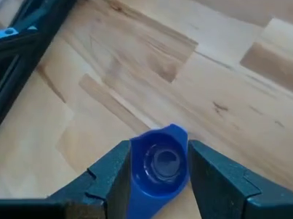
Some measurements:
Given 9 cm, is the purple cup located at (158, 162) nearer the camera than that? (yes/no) No.
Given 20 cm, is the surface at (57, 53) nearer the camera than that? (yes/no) No.
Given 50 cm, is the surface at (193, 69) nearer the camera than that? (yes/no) Yes.
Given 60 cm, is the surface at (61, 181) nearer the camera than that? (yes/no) Yes.
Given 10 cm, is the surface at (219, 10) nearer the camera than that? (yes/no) No.
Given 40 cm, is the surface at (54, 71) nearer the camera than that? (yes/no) Yes.
